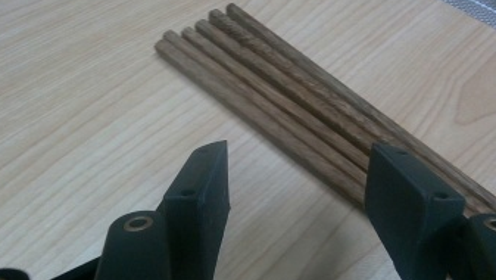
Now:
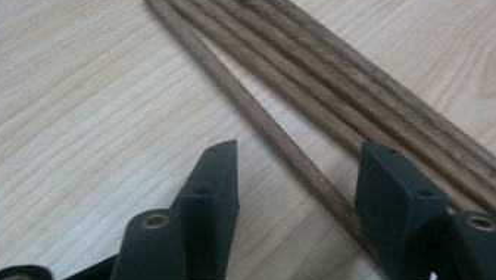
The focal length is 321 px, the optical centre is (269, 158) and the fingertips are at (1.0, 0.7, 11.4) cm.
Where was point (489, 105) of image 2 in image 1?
[463, 132]
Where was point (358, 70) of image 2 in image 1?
[346, 101]
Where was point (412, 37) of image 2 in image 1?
[394, 72]
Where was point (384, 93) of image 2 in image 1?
[370, 122]
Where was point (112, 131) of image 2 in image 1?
[124, 159]
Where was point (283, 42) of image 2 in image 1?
[278, 77]
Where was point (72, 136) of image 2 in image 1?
[88, 163]
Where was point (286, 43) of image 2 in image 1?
[281, 78]
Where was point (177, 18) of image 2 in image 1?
[182, 56]
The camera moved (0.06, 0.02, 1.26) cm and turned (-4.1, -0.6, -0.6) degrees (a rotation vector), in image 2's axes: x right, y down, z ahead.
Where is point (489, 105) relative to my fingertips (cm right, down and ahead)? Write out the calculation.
Match in image 1: (463, 132)
Lens distortion: small
Without the rotation = (463, 132) rotated by (4.1, 0.6, 0.6) degrees = (470, 111)
Disparity in x = 470 - 489 = -19 px
Pixels from centre = 470 - 269 = 201 px
Depth = (focal length * move right - pixels from centre * move ahead) / disparity = (321 * 0.06 - 201 * 1.26) / (-19) = (19.26 - 253.26) / (-19) = -234 / (-19) = 12.3 cm
Right of the camera = (x - centre x) * depth / focal length = (489 - 269) * 12.3 / 321 = 8.4 cm
Down from the camera = (y - centre y) * depth / focal length = (105 - 158) * 12.3 / 321 = -2.0 cm
Offset = (right, down, depth) - fingertips = (8.4, -2.0, 12.3) - (1.0, 0.7, 11.4) = (7.4, -2.7, 0.9) cm
Between the fingers? no
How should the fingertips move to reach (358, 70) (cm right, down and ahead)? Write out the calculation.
Match in image 1: (346, 101)
Lens distortion: small
Without the rotation = (346, 101) rotated by (4.1, 0.6, 0.6) degrees = (352, 78)
Disparity in y = 78 - 70 = 8 px, too small to triangulate
Depth by eye ~ 12.8 cm
Right of the camera = (x - centre x) * depth / focal length = (358 - 269) * 12.8 / 321 = 3.5 cm
Down from the camera = (y - centre y) * depth / focal length = (70 - 158) * 12.8 / 321 = -3.5 cm
Offset = (right, down, depth) - fingertips = (3.5, -3.5, 12.8) - (1.0, 0.7, 11.4) = (2.5, -4.2, 1.4) cm
Between the fingers? no
